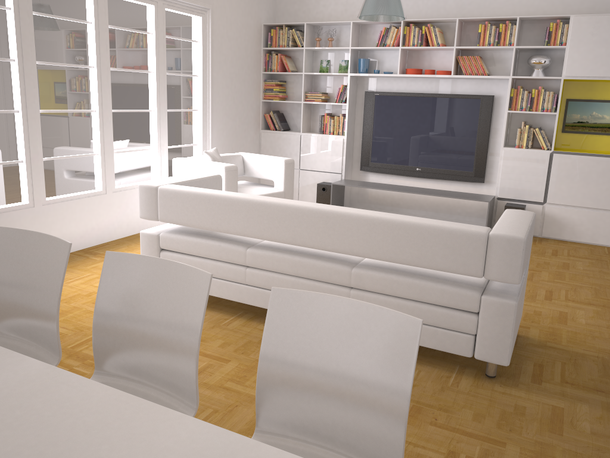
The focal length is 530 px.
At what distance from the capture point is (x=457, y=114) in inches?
260

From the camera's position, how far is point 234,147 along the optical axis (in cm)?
715

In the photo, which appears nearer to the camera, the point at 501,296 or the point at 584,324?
the point at 501,296

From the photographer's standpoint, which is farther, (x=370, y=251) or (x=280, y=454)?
(x=370, y=251)

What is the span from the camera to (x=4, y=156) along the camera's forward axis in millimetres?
4300

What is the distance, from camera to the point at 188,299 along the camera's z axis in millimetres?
1774

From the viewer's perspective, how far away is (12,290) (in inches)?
84.8

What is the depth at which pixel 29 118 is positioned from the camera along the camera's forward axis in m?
4.40

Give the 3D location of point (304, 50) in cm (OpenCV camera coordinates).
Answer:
(-1, -227, 715)

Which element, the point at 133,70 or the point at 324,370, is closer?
the point at 324,370

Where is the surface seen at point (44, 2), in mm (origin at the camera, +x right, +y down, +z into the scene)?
(-2186, -1808, 4441)

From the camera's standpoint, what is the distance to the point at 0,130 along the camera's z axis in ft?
13.9

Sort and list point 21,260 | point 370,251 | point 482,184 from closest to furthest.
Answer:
point 21,260 → point 370,251 → point 482,184

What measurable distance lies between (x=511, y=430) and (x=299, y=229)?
1578 mm

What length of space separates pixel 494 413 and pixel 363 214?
1.24m

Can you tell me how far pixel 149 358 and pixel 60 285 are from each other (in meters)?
0.48

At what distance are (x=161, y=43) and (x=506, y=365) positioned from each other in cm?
467

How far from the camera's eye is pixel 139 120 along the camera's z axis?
558 centimetres

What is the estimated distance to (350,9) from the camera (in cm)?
714

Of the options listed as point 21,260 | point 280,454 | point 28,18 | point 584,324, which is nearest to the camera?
point 280,454

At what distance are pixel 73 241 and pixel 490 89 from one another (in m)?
5.02

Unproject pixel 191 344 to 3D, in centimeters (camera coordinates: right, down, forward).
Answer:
(-37, 42, 174)

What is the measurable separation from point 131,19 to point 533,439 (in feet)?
16.4
